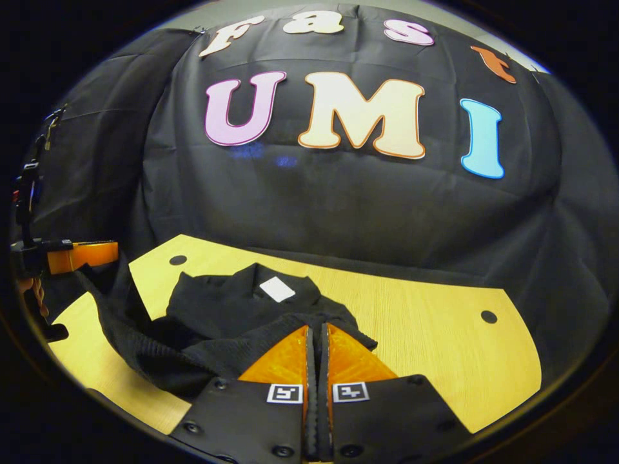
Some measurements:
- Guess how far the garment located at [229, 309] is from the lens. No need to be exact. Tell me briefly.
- Roughly 334 mm.
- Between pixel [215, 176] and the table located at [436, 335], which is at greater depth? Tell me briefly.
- Pixel [215, 176] is the more distant one.
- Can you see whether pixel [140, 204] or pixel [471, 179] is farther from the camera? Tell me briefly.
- Pixel [140, 204] is further away.
